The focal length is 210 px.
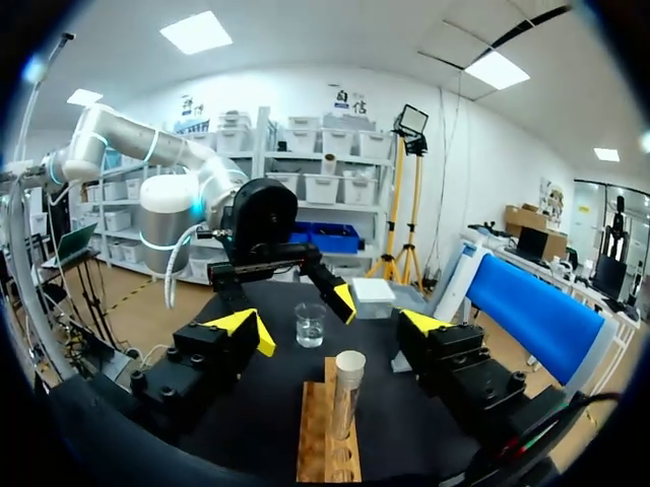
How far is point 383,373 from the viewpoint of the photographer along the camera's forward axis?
0.349m

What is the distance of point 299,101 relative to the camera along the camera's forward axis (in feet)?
6.752

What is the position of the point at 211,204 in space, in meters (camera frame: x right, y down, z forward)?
(-0.160, -0.045, 0.257)

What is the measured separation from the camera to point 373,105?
2.093 meters

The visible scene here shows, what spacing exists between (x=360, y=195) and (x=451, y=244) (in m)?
1.574

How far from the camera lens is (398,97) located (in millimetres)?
2073

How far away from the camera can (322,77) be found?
1993 mm

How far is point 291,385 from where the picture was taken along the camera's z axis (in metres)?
0.314

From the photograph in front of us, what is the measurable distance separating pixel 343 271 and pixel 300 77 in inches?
89.35

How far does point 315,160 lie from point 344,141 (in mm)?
480

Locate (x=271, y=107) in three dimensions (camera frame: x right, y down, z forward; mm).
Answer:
(-659, -1492, 2055)

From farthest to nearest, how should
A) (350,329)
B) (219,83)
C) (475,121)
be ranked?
(475,121)
(219,83)
(350,329)

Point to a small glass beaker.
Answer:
[310,325]

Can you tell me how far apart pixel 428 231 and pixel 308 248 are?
8.124 ft

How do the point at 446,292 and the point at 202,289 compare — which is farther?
the point at 202,289

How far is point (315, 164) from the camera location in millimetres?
2117

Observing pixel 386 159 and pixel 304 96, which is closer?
pixel 386 159

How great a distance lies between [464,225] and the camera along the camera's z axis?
244.8 centimetres
